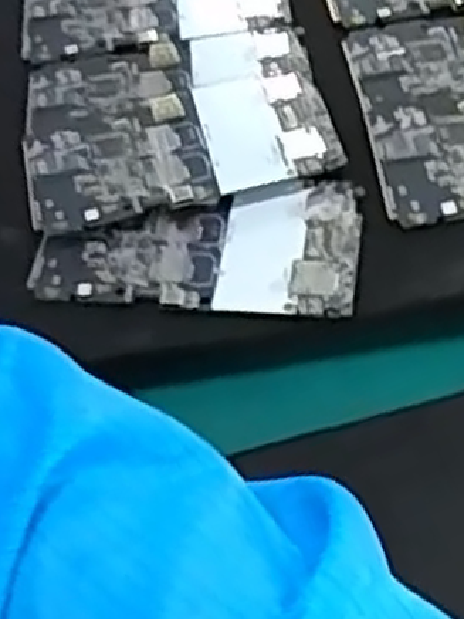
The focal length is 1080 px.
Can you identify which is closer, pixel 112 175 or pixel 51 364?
pixel 51 364

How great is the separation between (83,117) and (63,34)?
60 mm

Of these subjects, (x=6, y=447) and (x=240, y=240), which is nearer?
(x=6, y=447)

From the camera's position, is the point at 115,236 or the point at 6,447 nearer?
the point at 6,447

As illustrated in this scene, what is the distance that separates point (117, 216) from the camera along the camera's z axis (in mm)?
447

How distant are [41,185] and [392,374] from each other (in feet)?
0.55

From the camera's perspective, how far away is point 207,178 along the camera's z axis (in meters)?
0.45

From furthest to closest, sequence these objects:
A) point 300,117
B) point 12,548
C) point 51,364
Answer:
point 300,117, point 51,364, point 12,548

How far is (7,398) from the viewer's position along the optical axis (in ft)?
1.01

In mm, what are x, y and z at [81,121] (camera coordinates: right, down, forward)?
(-68, -85, 487)

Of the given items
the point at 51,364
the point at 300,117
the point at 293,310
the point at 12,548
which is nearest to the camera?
the point at 12,548

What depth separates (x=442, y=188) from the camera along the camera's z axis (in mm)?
440

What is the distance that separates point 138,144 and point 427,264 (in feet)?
0.44

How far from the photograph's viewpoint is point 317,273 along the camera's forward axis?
16.81 inches

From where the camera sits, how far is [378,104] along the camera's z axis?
0.47 metres

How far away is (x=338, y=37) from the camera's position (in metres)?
0.50

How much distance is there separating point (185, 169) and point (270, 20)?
106 millimetres

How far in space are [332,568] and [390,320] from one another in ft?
0.51

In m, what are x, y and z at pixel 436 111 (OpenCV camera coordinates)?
(0.088, -0.086, 0.461)

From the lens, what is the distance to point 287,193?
17.67 inches

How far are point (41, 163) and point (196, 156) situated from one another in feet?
0.22

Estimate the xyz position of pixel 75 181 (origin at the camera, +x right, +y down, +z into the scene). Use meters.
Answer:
(-0.066, -0.055, 0.457)

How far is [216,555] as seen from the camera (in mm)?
290
